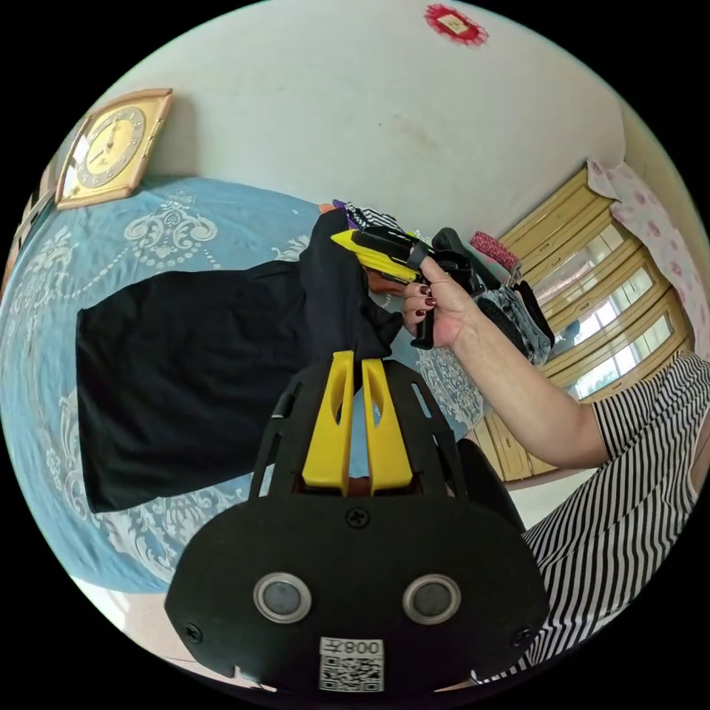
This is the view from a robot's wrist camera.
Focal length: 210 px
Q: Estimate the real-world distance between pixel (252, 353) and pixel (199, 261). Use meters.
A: 0.304 metres.
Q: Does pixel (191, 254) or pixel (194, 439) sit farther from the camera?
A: Pixel (191, 254).
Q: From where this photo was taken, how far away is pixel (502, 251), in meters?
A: 1.156 metres.
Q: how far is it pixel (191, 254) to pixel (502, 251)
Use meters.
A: 1.744 metres.
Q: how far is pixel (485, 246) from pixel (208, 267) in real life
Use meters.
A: 1.695 metres.
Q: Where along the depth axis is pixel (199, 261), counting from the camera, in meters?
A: 0.399 metres.
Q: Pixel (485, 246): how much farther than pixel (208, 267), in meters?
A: 0.832 metres.
